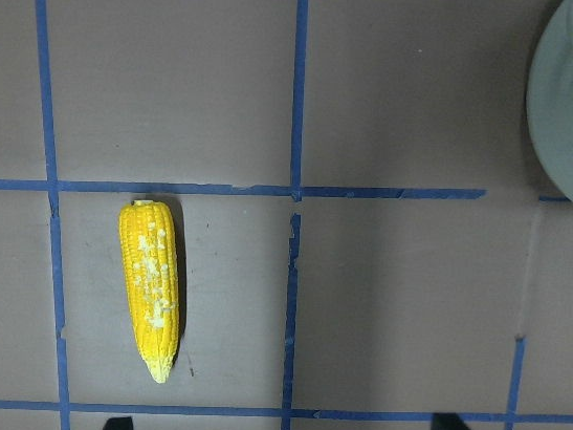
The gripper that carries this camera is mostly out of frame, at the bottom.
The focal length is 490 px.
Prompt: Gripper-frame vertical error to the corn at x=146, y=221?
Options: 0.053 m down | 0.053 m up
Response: 0.053 m up

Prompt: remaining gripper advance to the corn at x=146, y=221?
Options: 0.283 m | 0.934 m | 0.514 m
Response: 0.283 m

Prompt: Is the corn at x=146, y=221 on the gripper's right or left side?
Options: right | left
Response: left

